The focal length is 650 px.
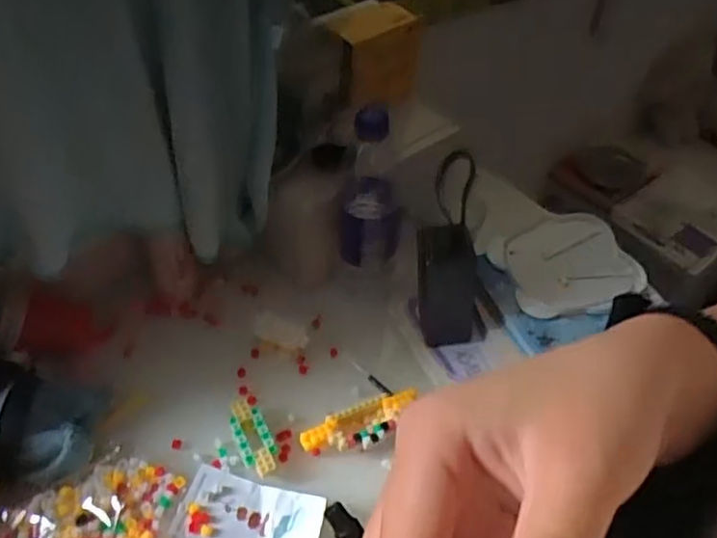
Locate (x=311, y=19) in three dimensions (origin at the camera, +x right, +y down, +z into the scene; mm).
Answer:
(-47, -251, 651)

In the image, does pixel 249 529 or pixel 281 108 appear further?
pixel 281 108

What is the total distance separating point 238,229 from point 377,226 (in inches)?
5.90

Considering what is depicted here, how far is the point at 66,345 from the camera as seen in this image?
0.60 meters

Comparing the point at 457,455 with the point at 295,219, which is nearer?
the point at 457,455

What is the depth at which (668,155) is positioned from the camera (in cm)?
150.4

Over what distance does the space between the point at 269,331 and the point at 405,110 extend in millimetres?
289

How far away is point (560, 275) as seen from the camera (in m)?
0.70

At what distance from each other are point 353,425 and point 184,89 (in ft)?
1.11

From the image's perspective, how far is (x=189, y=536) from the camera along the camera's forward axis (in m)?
0.53

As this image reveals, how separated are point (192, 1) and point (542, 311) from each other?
1.446ft

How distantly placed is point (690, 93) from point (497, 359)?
1149 millimetres

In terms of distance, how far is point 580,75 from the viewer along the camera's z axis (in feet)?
4.29

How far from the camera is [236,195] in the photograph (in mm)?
667

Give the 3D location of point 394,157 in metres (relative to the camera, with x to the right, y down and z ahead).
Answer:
(0.038, -0.115, 0.668)

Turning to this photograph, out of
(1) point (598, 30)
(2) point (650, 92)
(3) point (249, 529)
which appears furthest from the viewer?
(2) point (650, 92)

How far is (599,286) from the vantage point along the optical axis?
0.69m

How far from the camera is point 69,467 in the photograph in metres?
0.53

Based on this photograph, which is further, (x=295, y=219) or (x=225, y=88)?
(x=295, y=219)

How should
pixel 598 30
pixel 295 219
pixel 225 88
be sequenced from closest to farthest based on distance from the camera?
pixel 225 88, pixel 295 219, pixel 598 30

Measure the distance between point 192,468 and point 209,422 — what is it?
0.05 meters

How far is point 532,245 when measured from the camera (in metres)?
0.73

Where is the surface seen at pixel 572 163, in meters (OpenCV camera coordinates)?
(0.462, -0.227, 1.375)
